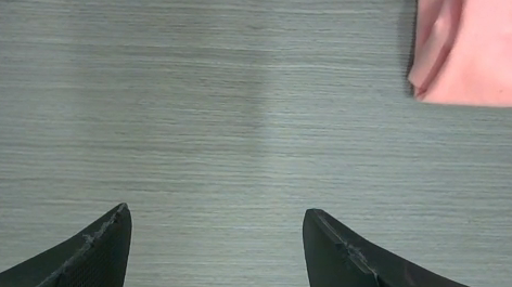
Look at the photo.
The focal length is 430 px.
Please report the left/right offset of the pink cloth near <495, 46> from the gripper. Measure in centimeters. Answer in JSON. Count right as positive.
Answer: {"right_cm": 18.3}
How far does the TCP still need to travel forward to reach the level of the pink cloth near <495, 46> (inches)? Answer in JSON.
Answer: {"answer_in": 6.3}
